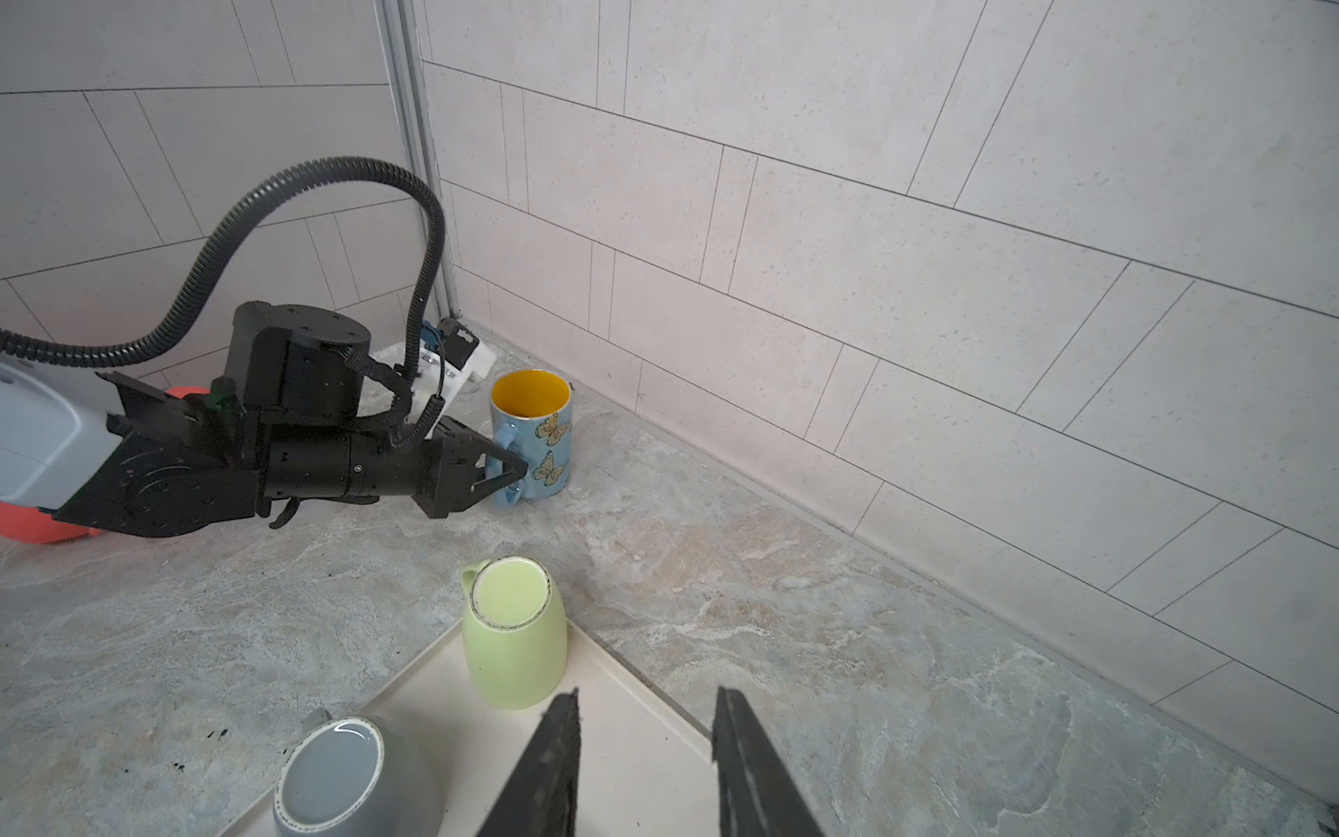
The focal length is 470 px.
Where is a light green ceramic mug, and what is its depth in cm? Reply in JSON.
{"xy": [515, 637], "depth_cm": 32.5}
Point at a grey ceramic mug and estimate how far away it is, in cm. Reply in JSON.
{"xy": [340, 783], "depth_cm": 25.4}
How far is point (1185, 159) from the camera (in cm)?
30.3
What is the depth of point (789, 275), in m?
0.482
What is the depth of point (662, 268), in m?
0.565
